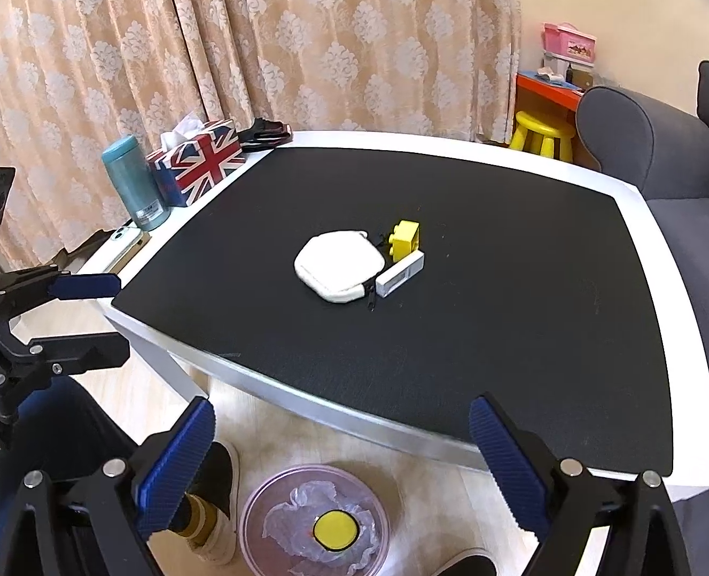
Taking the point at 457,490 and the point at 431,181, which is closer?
the point at 431,181

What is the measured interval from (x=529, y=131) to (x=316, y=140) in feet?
3.832

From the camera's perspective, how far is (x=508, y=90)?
1127mm

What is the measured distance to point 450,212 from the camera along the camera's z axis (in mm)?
394

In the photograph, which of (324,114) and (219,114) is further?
(324,114)

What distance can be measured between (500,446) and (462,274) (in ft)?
0.814

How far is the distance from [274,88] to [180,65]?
0.359 meters

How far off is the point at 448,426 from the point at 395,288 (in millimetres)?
141

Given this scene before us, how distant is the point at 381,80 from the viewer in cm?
111.2

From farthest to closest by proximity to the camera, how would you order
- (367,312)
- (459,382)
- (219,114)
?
(219,114) > (367,312) > (459,382)

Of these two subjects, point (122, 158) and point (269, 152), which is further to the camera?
point (269, 152)

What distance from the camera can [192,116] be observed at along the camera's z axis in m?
0.499

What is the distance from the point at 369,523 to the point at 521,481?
1.456 ft

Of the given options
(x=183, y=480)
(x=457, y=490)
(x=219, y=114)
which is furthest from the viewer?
(x=219, y=114)

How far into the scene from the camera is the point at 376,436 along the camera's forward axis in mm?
242

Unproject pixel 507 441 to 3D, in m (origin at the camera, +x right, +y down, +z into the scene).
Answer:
(0.046, 0.044, 0.081)

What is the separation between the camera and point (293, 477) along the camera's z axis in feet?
1.412

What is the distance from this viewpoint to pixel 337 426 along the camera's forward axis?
0.844 feet

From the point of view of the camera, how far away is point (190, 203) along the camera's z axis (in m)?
0.496

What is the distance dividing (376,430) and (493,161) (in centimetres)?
46.9

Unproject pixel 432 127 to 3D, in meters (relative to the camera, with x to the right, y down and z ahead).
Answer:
(0.337, -0.690, 1.263)

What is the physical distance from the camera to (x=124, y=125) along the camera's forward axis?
0.906m

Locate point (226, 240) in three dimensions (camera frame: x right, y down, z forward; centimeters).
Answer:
(-16.6, -6.4, 40.5)
